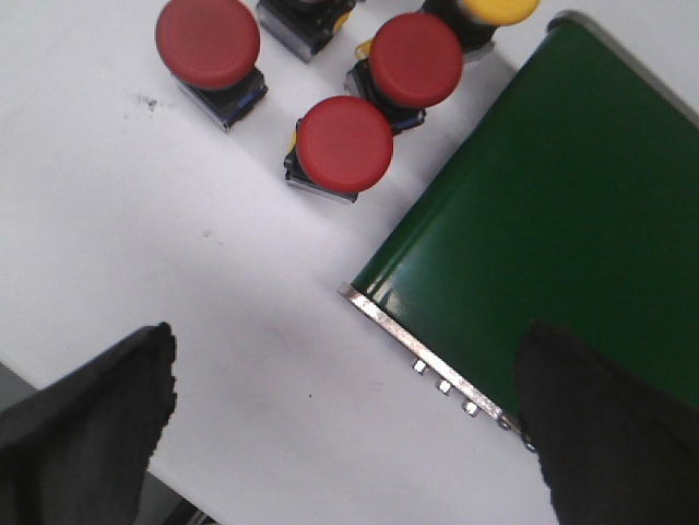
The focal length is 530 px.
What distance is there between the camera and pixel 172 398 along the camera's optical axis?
4.34 inches

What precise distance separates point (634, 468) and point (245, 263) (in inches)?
8.68

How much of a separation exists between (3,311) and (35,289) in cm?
1.7

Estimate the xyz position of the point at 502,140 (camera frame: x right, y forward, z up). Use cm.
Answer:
(6.3, 22.3, 4.1)

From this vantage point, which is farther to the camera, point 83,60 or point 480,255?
point 83,60

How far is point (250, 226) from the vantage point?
10.78 inches

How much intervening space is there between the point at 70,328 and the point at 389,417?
16.5 centimetres

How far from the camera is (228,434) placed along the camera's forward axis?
0.887ft

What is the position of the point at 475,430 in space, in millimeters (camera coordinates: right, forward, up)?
(68, 292, -104)

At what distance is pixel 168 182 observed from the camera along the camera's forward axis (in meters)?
0.268

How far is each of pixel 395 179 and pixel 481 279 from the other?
85 mm

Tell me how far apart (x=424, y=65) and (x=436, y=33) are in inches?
0.54

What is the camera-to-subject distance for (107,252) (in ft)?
0.863

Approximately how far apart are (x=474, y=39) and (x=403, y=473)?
221 millimetres

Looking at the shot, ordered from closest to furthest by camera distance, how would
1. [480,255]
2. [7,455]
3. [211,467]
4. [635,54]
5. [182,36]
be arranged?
[7,455]
[182,36]
[480,255]
[211,467]
[635,54]

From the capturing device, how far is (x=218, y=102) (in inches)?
9.37

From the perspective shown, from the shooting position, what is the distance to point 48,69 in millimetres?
262

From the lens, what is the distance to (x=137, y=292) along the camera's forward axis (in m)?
0.265

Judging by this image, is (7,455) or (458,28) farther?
(458,28)

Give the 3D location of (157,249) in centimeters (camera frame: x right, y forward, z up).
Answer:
(-9.6, 26.7, -0.6)

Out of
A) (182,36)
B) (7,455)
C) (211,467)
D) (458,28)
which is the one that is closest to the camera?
(7,455)

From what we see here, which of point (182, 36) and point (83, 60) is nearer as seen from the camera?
point (182, 36)

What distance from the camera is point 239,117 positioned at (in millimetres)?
258
